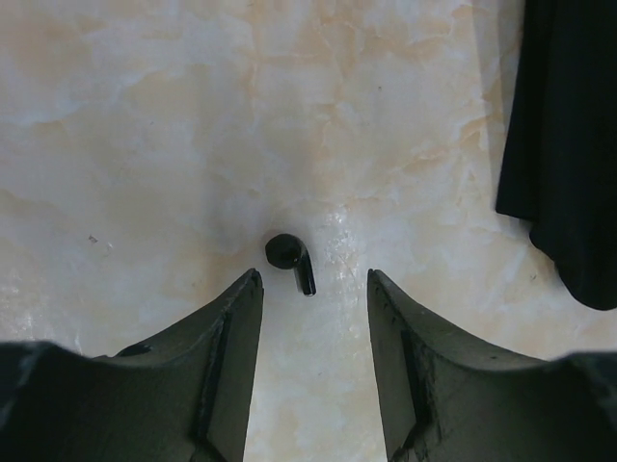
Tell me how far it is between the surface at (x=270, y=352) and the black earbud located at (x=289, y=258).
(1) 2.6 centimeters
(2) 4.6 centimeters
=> (2) 4.6 centimeters
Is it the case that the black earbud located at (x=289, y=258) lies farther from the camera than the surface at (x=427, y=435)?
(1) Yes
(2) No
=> (1) Yes
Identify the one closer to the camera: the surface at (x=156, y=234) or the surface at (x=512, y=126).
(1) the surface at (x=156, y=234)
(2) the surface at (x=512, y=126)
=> (1) the surface at (x=156, y=234)
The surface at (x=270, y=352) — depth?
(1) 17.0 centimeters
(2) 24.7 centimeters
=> (1) 17.0 centimeters
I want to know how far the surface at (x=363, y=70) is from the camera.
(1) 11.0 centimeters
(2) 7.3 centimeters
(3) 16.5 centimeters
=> (3) 16.5 centimeters
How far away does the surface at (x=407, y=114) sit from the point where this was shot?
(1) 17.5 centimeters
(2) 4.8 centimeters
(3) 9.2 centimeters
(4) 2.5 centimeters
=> (1) 17.5 centimeters
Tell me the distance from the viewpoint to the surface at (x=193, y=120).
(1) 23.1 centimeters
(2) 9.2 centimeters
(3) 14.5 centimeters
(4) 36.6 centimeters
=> (3) 14.5 centimeters
